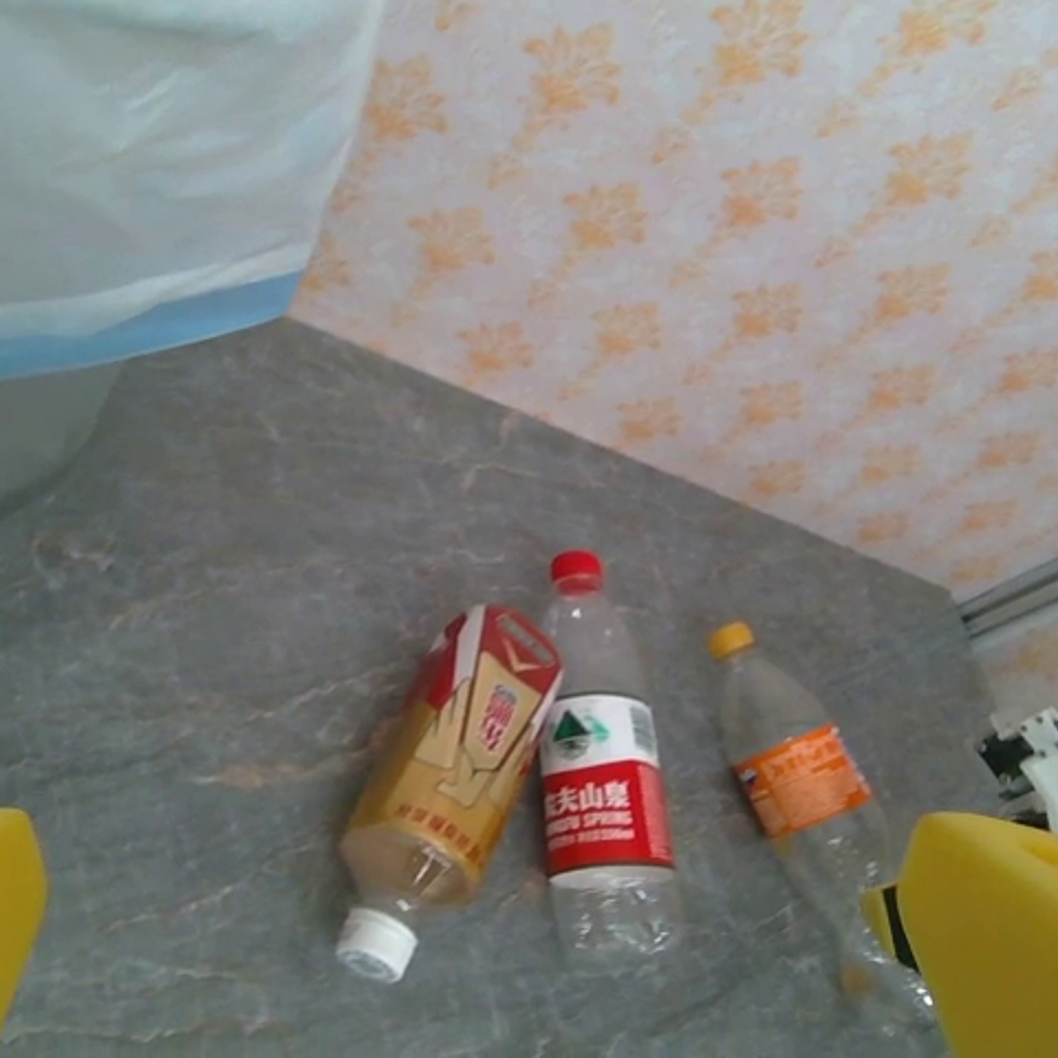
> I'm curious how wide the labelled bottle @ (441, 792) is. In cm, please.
6.4 cm
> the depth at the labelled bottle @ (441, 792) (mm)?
379 mm
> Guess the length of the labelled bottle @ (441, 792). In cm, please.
18.4 cm
